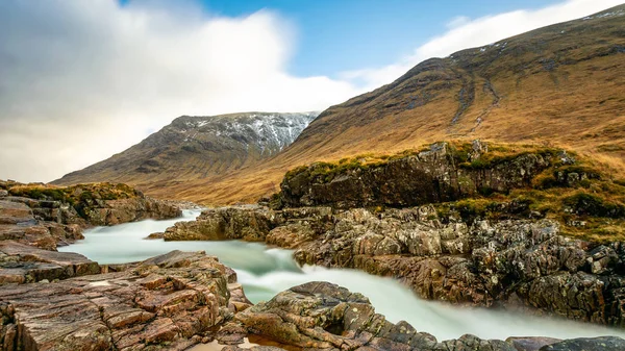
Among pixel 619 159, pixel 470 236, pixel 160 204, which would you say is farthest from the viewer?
pixel 160 204

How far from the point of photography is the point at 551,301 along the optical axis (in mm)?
17531

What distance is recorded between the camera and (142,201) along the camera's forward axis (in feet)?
194

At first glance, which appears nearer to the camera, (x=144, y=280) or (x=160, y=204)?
(x=144, y=280)

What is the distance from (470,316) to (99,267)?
25240mm

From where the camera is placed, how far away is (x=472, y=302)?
19.7 m

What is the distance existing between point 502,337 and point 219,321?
1602 centimetres

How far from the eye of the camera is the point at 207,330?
13.5 m

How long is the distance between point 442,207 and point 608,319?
1646 cm

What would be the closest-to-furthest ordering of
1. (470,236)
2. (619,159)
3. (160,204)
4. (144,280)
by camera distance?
(144,280) < (470,236) < (619,159) < (160,204)

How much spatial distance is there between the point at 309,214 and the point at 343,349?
1089 inches

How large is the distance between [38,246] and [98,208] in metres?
31.1

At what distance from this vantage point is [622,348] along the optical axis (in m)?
10.4

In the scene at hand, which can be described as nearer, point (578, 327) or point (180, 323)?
point (180, 323)

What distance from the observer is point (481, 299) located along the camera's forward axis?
64.4 feet

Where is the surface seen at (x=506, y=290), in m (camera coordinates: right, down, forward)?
(12.95, 7.64, 19.45)

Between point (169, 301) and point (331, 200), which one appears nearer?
point (169, 301)

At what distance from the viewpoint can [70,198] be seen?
163ft

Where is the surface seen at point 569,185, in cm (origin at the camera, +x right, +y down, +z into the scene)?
(2399, 97, 2727)

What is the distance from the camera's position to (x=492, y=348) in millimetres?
11828

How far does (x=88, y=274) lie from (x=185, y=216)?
5325 centimetres

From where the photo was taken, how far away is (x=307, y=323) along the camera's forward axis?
13.3 m

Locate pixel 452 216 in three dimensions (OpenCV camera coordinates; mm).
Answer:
(14448, 4189, 30094)
